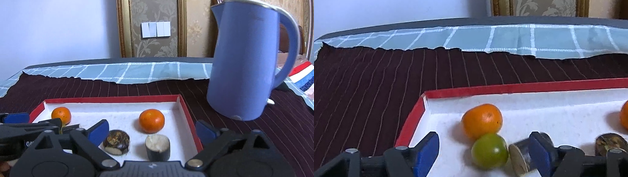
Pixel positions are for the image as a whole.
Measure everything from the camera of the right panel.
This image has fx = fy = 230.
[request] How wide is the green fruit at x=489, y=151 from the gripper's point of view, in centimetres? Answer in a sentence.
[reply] A gripper closing on the green fruit at x=489, y=151 needs an opening of about 3.4 cm.
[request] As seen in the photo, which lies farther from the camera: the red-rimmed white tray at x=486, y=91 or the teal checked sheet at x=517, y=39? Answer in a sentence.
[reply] Out of the red-rimmed white tray at x=486, y=91 and the teal checked sheet at x=517, y=39, the one further from the camera is the teal checked sheet.
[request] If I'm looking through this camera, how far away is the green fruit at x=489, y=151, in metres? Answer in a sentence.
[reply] The camera is separated from the green fruit at x=489, y=151 by 0.199 m.
